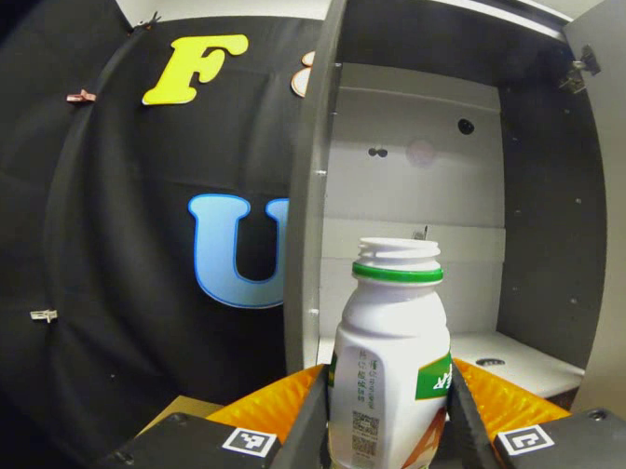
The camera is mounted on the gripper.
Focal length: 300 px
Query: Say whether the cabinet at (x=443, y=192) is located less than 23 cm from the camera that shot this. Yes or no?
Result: No.
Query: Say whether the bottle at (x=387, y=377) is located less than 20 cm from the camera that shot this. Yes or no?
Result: Yes.
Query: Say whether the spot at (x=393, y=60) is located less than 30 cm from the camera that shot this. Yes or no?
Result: No.
